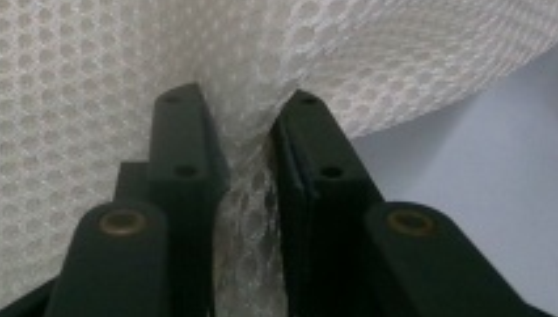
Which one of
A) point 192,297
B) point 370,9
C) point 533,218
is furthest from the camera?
point 533,218

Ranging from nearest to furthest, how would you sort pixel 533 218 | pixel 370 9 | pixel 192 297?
pixel 192 297
pixel 370 9
pixel 533 218

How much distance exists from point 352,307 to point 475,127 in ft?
0.603

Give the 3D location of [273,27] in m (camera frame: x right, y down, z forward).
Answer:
(-0.001, -0.024, 0.102)

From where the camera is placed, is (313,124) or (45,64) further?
(45,64)

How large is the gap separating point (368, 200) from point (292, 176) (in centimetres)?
1.1

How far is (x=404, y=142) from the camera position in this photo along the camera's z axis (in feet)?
0.749

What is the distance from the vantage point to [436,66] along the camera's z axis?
0.137 metres

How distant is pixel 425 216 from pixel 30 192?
0.300ft

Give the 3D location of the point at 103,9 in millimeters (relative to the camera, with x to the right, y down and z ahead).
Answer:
(-48, -41, 148)

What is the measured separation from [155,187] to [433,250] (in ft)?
0.116

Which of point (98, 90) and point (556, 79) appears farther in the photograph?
point (556, 79)

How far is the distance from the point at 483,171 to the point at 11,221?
0.609 feet

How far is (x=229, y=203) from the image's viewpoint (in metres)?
0.095

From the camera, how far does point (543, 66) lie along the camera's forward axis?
0.285 m

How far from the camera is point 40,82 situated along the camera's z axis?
13.8 cm

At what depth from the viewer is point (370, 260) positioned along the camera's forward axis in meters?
0.073

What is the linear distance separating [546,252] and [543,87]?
76mm

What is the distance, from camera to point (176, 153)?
0.084m

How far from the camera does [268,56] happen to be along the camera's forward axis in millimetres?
101

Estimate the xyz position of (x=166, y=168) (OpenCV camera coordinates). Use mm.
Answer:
(-16, 1, 80)

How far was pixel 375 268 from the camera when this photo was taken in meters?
0.072
